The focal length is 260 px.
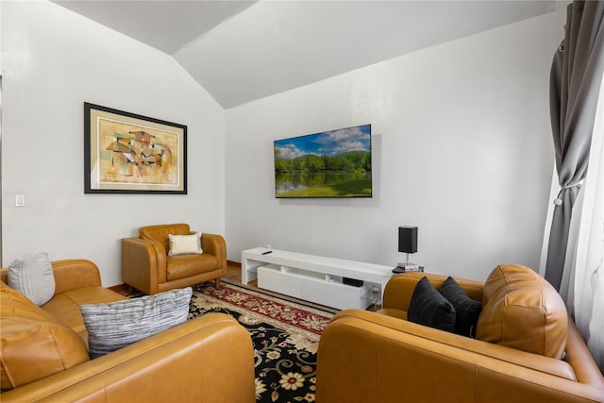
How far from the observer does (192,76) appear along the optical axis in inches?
167

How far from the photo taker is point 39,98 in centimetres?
285

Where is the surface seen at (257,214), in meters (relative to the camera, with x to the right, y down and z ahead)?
(-0.75, 0.22, 4.37)

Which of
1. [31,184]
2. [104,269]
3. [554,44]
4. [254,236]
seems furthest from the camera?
[254,236]

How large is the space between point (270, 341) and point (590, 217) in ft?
7.65

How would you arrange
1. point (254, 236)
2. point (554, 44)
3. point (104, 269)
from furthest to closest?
point (254, 236), point (104, 269), point (554, 44)

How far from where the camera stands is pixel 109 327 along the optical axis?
1.01 meters

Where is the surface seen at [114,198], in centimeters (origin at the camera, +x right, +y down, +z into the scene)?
(-246, -4, 345)

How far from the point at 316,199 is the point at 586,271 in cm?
269

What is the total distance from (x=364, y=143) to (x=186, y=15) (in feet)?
8.55

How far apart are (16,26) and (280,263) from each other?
3.78 m

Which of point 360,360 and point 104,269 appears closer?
point 360,360

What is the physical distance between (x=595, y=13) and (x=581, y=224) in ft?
4.06

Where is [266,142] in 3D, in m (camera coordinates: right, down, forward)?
(-0.57, -0.96, 4.23)

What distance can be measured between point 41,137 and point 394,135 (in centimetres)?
393

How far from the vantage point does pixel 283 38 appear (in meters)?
3.21

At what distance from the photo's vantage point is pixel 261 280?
11.5 feet

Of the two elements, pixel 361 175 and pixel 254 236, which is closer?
pixel 361 175

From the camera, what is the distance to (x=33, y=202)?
2.82 metres

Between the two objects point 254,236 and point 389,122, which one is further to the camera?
point 254,236

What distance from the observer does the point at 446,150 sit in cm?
279

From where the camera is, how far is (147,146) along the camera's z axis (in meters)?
3.73

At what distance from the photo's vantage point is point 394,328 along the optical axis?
1123 millimetres
